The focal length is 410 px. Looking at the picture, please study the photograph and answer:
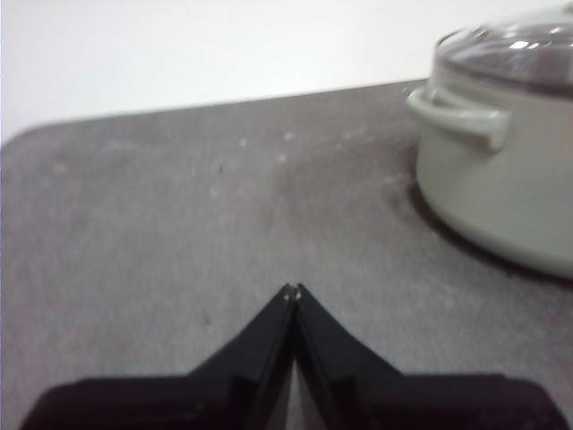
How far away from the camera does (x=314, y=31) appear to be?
683 millimetres

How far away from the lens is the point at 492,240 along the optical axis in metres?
0.284

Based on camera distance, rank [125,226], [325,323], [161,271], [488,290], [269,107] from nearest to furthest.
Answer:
[325,323]
[488,290]
[161,271]
[125,226]
[269,107]

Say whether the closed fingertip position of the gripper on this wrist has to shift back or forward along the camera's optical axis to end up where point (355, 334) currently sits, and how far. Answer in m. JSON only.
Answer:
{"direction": "forward", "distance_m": 0.129}

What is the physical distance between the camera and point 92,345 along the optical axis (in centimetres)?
27.0

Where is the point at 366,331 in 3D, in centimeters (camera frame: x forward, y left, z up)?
(26.4, -4.8, -7.5)

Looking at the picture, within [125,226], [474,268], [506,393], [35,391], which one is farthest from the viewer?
[125,226]

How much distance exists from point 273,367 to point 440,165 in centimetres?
25.3

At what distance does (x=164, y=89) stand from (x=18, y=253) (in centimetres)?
41.3

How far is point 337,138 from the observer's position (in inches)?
21.12

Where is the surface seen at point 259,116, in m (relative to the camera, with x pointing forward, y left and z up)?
(0.632, 0.053, 0.153)

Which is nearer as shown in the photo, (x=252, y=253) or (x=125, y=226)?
(x=252, y=253)

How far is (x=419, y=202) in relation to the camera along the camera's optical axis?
38.9 cm

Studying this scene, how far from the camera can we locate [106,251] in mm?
358

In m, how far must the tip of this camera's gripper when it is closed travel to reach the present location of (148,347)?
0.173

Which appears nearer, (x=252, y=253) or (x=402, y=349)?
(x=402, y=349)

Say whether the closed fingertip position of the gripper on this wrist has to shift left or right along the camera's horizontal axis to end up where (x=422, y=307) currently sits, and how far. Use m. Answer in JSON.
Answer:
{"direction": "right", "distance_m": 0.088}

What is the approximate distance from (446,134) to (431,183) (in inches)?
2.05

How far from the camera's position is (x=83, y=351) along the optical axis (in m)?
0.266

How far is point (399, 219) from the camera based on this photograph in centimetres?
36.7

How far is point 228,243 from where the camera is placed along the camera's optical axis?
0.356 m

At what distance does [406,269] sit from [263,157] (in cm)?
25.6

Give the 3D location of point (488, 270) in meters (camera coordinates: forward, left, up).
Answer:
(0.303, -0.145, -0.041)

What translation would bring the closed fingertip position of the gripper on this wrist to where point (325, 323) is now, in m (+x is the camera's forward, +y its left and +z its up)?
(-0.031, -0.008, 0.000)

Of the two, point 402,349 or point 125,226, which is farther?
point 125,226

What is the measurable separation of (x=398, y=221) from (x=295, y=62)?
0.441 meters

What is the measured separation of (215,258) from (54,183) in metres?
0.270
